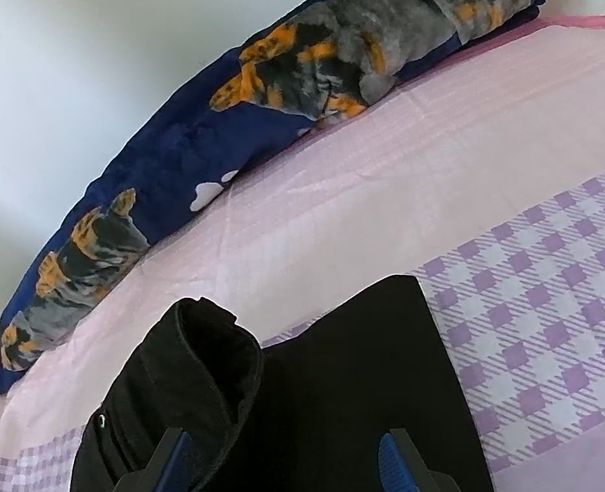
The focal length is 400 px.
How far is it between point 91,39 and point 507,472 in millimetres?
612

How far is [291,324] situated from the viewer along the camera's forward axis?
282 millimetres

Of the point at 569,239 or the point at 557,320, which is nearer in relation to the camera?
the point at 557,320

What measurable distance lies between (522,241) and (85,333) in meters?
0.52

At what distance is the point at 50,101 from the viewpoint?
1.556 ft

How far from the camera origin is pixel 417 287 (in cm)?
21.5

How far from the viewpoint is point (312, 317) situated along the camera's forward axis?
0.905 feet

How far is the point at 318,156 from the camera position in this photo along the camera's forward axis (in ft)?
1.36

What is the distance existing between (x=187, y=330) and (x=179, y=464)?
122 mm

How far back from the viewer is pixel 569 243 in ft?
0.65

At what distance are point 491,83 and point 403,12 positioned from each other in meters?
0.11

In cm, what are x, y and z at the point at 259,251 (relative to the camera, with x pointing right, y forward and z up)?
(-3.9, 36.2, -0.5)

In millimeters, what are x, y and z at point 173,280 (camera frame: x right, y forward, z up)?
(-141, 424, -34)

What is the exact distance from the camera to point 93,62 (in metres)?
0.46

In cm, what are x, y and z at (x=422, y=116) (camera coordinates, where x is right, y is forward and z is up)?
(11.5, 36.3, 12.9)

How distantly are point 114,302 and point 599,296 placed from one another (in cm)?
51.7

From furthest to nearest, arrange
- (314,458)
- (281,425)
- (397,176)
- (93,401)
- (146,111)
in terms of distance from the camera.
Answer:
(146,111) → (93,401) → (397,176) → (281,425) → (314,458)

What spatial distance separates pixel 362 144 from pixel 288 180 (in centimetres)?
8.6

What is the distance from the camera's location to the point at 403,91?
0.41 m

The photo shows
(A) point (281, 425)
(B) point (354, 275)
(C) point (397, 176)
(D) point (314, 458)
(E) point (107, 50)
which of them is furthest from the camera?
(E) point (107, 50)

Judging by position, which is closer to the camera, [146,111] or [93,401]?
[93,401]

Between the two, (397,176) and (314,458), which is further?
(397,176)

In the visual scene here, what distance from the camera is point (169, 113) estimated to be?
0.43m
